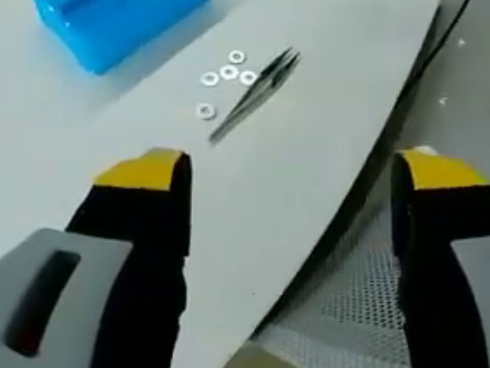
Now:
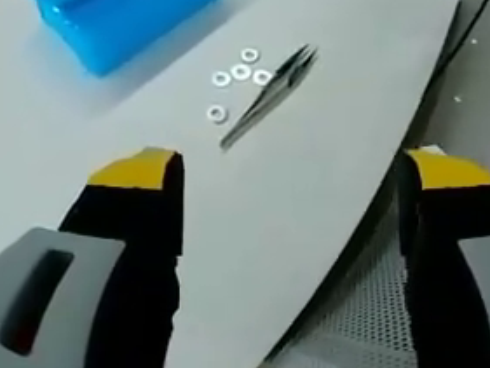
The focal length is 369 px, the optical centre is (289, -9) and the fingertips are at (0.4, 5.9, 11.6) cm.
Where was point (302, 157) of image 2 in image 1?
[285, 152]
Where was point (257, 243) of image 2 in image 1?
[243, 230]
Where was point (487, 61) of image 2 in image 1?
[463, 65]
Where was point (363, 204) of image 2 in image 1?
[341, 196]
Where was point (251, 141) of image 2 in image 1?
[237, 136]
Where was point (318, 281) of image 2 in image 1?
[297, 267]
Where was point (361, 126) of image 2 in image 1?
[341, 124]
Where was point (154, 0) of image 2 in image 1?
[147, 5]
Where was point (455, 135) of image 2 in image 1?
[432, 133]
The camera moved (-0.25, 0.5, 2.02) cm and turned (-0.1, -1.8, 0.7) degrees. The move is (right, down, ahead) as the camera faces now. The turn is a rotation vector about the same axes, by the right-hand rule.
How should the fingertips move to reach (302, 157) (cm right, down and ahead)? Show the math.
In image 1: (285, 152)
Lens distortion: too large to triangulate
Depth by eye ≈ 23.3 cm
Right of the camera ≈ 0.9 cm
Down from the camera ≈ 11.4 cm
Offset = (right, down, depth) - fingertips = (0.9, 11.4, 23.3) - (0.4, 5.9, 11.6) = (0.5, 5.5, 11.7) cm
Would the fingertips close on that exact spot? no
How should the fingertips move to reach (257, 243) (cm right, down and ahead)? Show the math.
In image 1: (243, 230)
Lens distortion: too large to triangulate
Depth by eye ≈ 18.0 cm
Right of the camera ≈ -1.9 cm
Down from the camera ≈ 14.9 cm
Offset = (right, down, depth) - fingertips = (-1.9, 14.9, 18.0) - (0.4, 5.9, 11.6) = (-2.3, 9.0, 6.4) cm
Would the fingertips close on that exact spot? no
